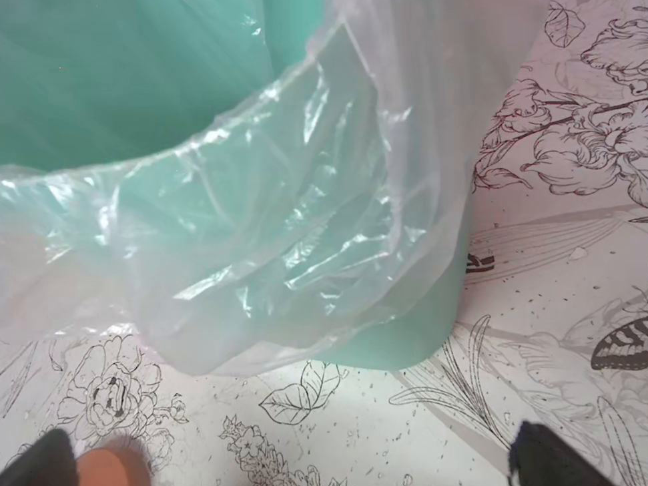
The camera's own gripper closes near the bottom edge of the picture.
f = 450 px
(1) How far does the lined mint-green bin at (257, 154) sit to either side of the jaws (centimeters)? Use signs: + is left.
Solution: +0.8
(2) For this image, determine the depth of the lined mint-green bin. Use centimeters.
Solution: 9.6
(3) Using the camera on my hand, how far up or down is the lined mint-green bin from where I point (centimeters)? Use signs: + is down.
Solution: -5.3
